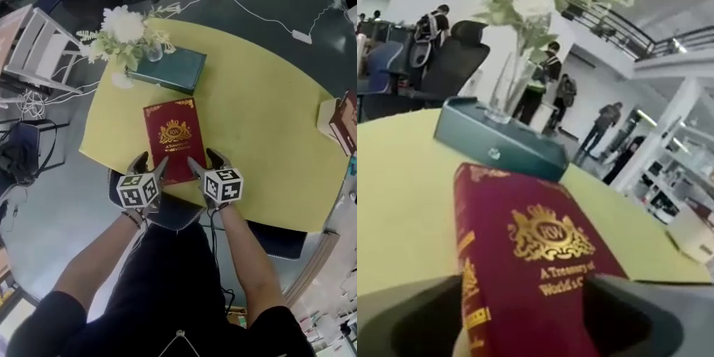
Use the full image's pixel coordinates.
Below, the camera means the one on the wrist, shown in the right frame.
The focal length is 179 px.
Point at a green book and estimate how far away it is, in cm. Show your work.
Location: (500, 139)
Endpoints: (441, 111), (561, 175)
Apparent span = √((561 − 441)² + (175 − 111)²) = 136 px
Actual span ≈ 24.0 cm
Depth = focal length × actual span / apparent span = 179 × 24.0 / 136 = 31.6 cm
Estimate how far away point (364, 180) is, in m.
0.180
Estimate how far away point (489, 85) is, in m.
3.052
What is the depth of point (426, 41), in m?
2.093
